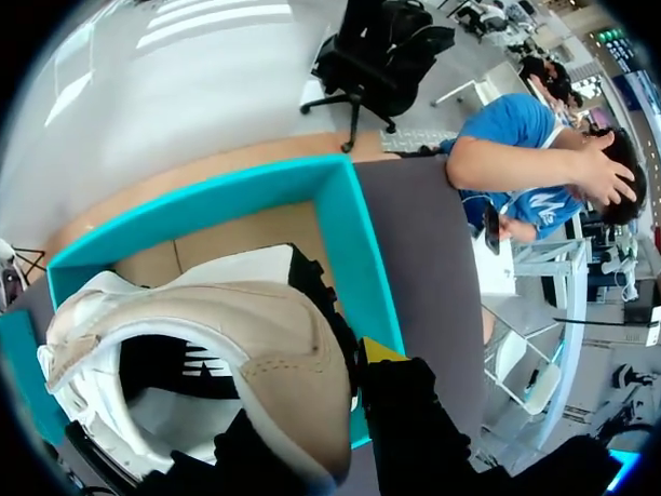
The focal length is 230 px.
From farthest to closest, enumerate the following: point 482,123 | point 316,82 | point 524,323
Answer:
point 316,82 > point 524,323 > point 482,123

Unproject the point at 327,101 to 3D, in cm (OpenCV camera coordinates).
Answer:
(-2.6, -82.3, 108.4)

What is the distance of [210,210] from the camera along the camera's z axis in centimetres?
21.7

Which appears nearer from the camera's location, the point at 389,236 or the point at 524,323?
the point at 389,236

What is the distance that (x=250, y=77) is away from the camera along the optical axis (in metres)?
0.596

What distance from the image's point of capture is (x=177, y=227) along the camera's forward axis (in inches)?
8.89

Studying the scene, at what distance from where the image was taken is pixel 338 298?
33.2cm

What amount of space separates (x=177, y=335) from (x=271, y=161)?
116.2 cm

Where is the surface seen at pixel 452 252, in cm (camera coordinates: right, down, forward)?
(24.3, 0.7, 41.1)

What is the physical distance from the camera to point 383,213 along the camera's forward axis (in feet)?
1.222

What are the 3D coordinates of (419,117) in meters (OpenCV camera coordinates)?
(0.666, -1.012, 1.442)

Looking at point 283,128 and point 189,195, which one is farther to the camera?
point 283,128

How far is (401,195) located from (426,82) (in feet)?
6.387

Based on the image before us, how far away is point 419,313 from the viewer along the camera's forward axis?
37.6cm

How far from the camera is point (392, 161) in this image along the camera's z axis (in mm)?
387

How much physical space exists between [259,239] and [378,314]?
0.184 meters

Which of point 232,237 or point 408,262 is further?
point 408,262

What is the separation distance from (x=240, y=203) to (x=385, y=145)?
4.299ft

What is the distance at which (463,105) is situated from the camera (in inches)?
64.82

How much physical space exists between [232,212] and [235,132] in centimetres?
86.8

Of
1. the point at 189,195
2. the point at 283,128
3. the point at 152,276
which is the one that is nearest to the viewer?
the point at 189,195

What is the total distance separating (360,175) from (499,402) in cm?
285.7

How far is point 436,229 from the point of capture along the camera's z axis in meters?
0.403
